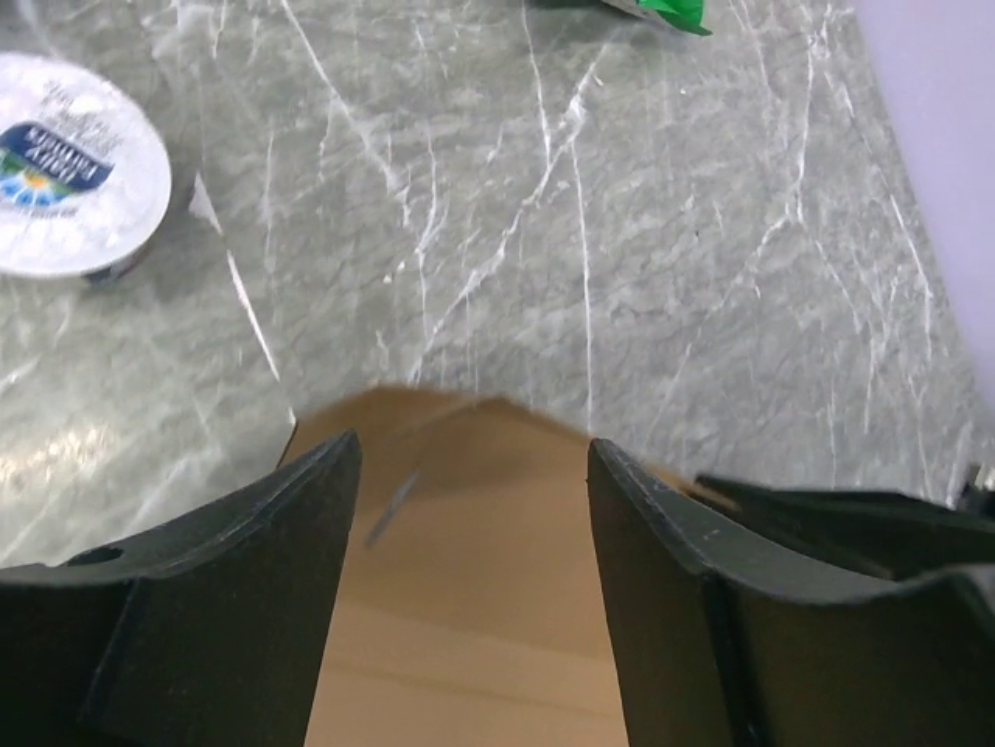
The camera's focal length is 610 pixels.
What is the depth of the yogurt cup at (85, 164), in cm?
21.0
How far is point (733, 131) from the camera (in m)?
0.45
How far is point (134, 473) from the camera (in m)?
0.25
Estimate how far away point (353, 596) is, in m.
0.28
